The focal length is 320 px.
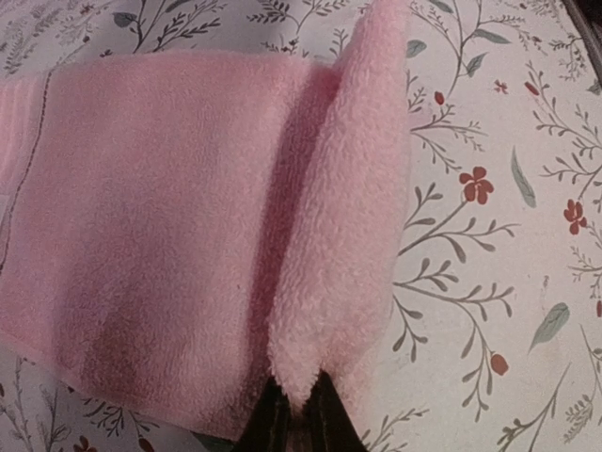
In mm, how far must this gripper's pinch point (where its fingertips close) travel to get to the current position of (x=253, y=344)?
20

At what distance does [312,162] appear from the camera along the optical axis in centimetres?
10.3

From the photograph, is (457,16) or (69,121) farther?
(457,16)

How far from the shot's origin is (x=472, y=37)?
0.512 feet

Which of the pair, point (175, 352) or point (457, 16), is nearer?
point (175, 352)

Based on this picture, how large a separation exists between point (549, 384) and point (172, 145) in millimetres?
192

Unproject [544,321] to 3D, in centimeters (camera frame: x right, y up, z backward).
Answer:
(10.8, -4.4, -10.8)

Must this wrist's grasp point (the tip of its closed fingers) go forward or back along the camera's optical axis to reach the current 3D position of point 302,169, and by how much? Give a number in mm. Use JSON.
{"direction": "forward", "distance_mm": 21}

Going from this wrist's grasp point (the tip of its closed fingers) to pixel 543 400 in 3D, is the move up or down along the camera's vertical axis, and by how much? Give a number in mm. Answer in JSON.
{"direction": "down", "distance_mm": 27}

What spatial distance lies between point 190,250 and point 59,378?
0.262 feet

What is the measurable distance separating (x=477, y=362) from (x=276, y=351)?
0.269 feet

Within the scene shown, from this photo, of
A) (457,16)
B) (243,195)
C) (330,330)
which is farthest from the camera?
(457,16)

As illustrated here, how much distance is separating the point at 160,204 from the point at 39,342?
81mm

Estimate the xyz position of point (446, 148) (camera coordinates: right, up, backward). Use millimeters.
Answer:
(67, 33, -133)

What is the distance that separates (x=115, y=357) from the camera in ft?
0.315

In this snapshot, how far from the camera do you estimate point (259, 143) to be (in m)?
0.117

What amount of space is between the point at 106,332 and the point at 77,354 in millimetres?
18

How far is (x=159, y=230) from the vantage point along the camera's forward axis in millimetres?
109

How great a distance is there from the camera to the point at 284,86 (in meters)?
0.123

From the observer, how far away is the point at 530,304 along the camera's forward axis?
4.37 inches

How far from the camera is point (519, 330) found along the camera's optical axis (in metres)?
0.108

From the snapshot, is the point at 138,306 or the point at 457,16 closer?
the point at 138,306

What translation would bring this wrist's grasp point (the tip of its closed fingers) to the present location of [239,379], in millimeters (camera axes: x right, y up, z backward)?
(-20, 0, -2)

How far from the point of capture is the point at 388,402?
0.340ft

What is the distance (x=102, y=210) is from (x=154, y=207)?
0.025 m

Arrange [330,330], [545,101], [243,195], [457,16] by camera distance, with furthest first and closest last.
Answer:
1. [457,16]
2. [545,101]
3. [243,195]
4. [330,330]

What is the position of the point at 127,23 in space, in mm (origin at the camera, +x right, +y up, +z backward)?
(-118, 137, -170)
